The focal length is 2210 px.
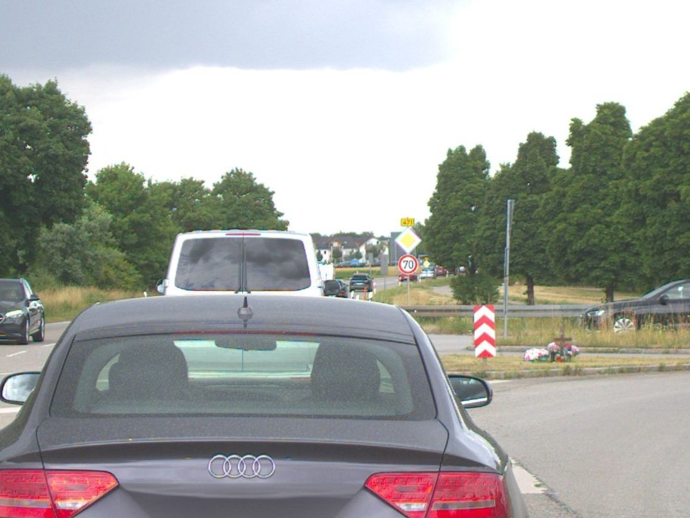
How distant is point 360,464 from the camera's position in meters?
6.10

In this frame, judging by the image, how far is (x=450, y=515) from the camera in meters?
6.15

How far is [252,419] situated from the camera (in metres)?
6.47

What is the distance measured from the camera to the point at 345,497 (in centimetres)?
617

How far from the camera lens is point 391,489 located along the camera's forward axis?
240 inches

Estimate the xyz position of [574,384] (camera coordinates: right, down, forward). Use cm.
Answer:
(307, 166, 2960)

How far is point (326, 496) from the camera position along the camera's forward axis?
6.10 m

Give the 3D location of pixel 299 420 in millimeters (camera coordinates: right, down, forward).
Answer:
(-136, 480, 6626)

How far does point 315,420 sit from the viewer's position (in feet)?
21.7

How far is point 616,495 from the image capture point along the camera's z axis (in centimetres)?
1499

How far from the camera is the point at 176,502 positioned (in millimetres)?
6062

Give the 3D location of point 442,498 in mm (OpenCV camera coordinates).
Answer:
(274, 664, 6158)
